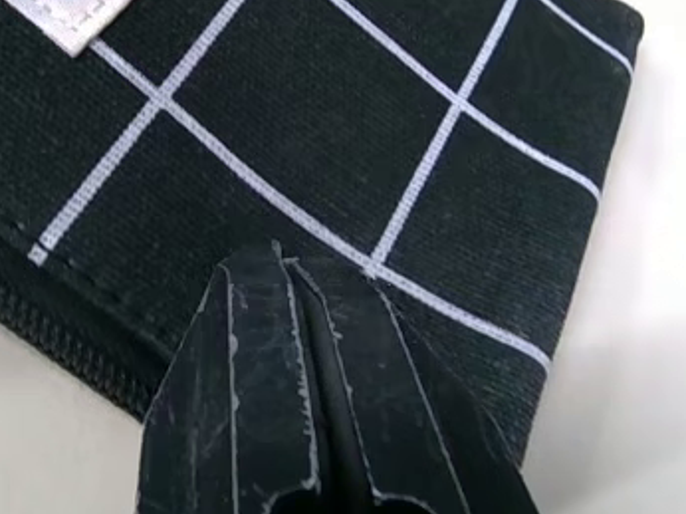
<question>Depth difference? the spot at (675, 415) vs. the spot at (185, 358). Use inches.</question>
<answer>3.2 in.</answer>
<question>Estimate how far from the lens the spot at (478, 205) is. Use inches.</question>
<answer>5.2 in.</answer>
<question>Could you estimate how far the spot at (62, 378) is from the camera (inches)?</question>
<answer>4.0 in.</answer>
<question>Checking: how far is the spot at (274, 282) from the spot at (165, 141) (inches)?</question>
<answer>1.3 in.</answer>
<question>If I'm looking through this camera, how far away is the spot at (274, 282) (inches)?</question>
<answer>3.4 in.</answer>
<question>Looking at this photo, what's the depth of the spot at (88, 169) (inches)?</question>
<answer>3.9 in.</answer>
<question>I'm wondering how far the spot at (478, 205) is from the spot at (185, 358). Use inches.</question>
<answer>2.8 in.</answer>
